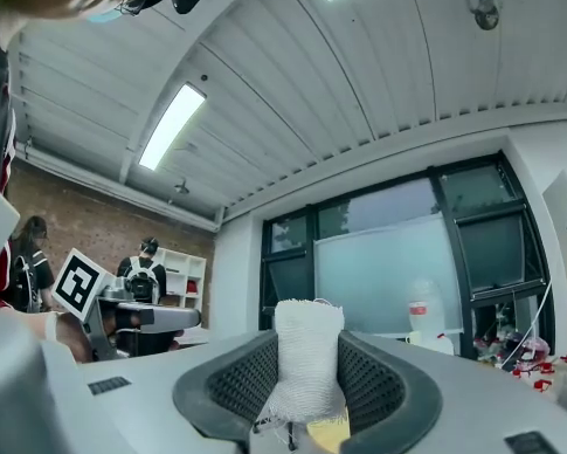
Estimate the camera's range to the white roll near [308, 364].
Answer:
Approximately 0.09 m.
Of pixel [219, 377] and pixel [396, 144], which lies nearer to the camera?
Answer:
Pixel [219, 377] sits closer.
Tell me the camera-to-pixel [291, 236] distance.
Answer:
Roughly 2.72 m.
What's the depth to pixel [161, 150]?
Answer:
It's roughly 1.55 m from the lens.
